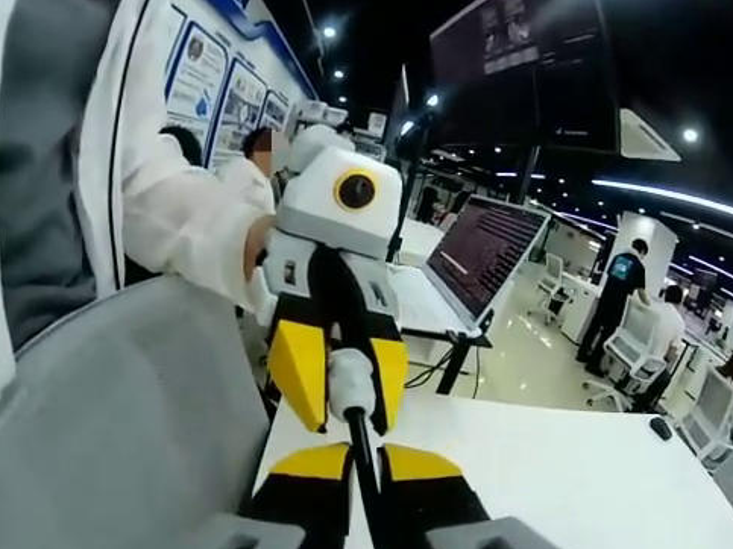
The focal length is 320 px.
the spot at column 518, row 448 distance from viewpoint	0.46 metres
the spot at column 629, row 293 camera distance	2.37 metres
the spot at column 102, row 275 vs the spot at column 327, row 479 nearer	the spot at column 327, row 479
